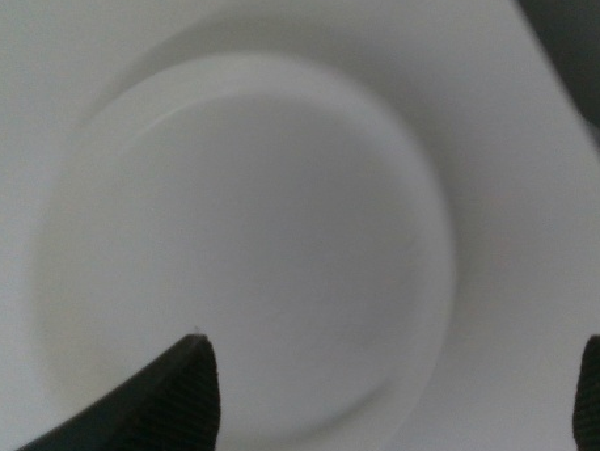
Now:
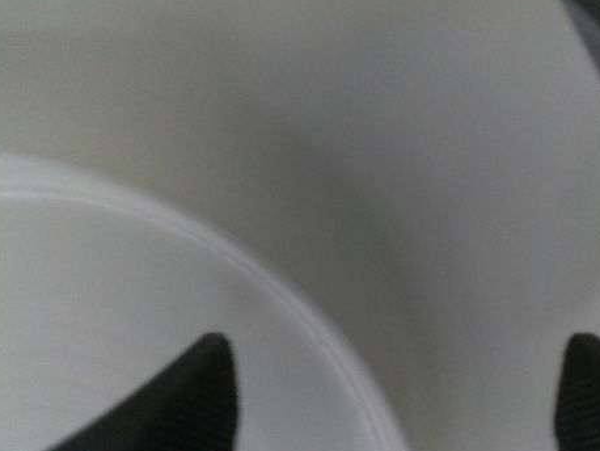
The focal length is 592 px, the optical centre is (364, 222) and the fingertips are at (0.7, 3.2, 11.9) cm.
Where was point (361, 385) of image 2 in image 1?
[430, 208]
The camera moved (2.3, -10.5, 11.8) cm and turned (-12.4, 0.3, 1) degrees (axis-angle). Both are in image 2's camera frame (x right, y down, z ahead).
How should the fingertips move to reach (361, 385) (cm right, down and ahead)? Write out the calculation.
In image 1: (430, 208)
Lens distortion: small
With the camera's turn undone = (430, 208) rotated by (12.4, -0.3, -1) degrees = (427, 76)
Shift in y = 76 − 385 = -309 px
Pixels from centre = 76 − 222 = -146 px
Depth = (focal length × move down − pixels from centre × move ahead) / shift = (592 × (-10.5) − (-146) × 11.8) / (-309) = (-6216 − (-1722.8)) / (-309) = -4493.2 / (-309) = 14.5 cm
Right of the camera = (x − centre x) × depth / focal length = (361 − 364) × 14.5 / 592 = -0.1 cm
Down from the camera = (y − centre y) × depth / focal length = (385 − 222) × 14.5 / 592 = 4.0 cm
From the fingertips = (right, down, depth) − fingertips = (-0.1, 4.0, 14.5) − (0.7, 3.2, 11.9) = (-0.8, 0.8, 2.6) cm
If I closed now, would that point be between the fingertips? no
